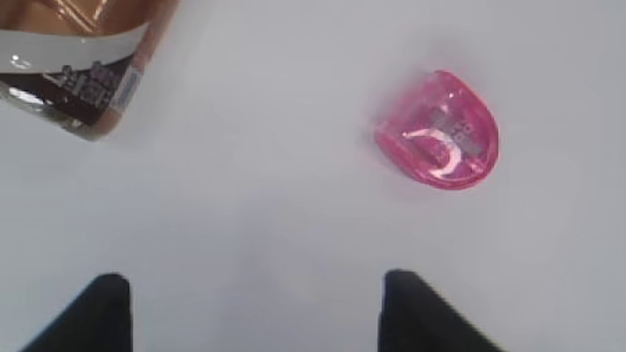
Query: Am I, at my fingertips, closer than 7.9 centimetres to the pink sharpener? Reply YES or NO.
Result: NO
